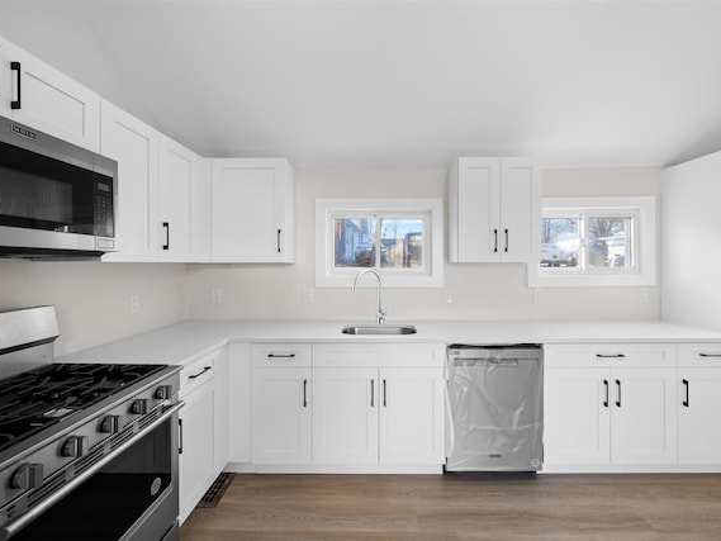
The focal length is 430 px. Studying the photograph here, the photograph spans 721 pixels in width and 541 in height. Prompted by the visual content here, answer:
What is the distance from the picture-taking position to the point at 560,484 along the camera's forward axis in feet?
8.31

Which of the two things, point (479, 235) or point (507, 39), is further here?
point (479, 235)

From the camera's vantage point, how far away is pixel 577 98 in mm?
2701

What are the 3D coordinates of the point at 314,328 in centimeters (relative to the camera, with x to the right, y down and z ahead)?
(-31, 40, 303)

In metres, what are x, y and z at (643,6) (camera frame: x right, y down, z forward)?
(1.50, -1.40, 2.25)

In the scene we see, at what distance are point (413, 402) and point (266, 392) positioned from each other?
90cm

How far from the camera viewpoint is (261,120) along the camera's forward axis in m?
2.97

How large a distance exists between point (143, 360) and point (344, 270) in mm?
1719

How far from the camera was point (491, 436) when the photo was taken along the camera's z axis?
262 centimetres

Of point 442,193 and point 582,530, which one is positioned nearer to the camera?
point 582,530

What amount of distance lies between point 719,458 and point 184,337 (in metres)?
3.31

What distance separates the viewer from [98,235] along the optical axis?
1733 mm

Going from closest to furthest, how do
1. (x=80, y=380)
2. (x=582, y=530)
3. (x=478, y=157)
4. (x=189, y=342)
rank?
(x=80, y=380) → (x=582, y=530) → (x=189, y=342) → (x=478, y=157)

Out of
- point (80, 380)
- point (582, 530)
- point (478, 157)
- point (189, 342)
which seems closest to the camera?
point (80, 380)

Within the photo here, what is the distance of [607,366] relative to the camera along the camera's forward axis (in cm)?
257

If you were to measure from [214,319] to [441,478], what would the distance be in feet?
6.70

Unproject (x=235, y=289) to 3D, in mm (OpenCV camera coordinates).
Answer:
(-984, 150, 3463)

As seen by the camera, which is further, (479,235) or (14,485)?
(479,235)

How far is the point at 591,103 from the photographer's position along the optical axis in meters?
2.73

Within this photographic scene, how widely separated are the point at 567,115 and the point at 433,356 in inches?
71.3

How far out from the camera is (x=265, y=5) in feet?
7.64

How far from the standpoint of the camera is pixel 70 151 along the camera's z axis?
1609 mm

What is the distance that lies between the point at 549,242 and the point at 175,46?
293 cm
